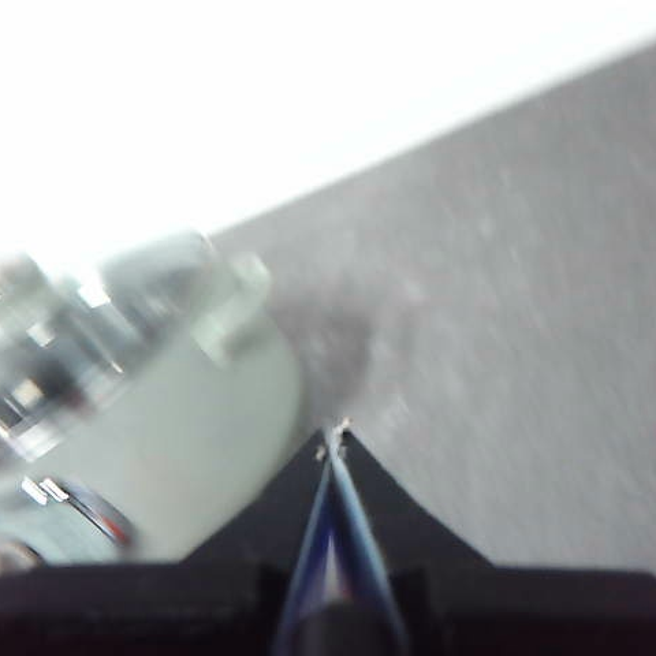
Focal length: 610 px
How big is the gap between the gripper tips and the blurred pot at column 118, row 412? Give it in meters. 0.214
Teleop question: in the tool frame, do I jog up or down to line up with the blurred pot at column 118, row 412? down
